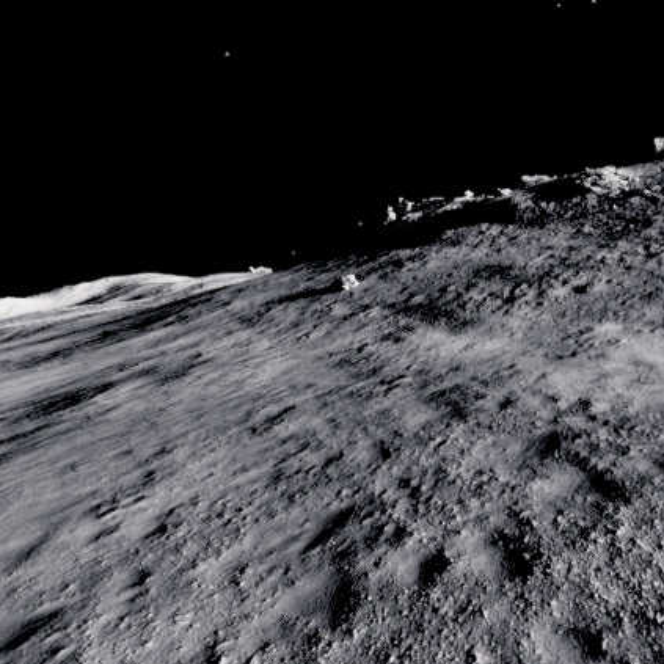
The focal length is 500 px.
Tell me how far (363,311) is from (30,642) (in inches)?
915

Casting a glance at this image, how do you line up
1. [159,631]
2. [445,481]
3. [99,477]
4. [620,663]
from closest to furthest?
1. [620,663]
2. [159,631]
3. [445,481]
4. [99,477]

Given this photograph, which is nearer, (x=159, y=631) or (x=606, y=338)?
(x=159, y=631)

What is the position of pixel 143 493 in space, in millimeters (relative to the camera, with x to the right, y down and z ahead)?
(-3627, 3202, 10080)

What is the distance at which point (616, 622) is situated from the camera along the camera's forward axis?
14.6ft

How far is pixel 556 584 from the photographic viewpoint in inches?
202

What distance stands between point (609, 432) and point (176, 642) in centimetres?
757

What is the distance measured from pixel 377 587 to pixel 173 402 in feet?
41.3

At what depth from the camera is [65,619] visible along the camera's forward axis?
6.53m

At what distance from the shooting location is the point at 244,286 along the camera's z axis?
198 ft

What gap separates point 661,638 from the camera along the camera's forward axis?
4.16 m

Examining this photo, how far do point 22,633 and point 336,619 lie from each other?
401 centimetres

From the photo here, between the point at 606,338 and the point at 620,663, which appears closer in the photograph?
the point at 620,663

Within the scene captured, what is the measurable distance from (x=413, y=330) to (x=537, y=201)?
3347 cm

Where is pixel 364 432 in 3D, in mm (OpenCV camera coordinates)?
(759, 2233, 10867)

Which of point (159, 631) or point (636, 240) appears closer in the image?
point (159, 631)

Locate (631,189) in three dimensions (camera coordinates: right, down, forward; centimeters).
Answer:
(2670, -1261, 4299)

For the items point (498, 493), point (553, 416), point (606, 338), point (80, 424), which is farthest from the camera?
point (80, 424)

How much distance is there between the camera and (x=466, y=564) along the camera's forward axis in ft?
19.1

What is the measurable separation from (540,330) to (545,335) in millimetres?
786

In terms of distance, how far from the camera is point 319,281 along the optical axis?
1773 inches

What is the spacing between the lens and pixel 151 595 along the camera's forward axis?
6.66 meters

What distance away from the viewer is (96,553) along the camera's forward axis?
8.14m
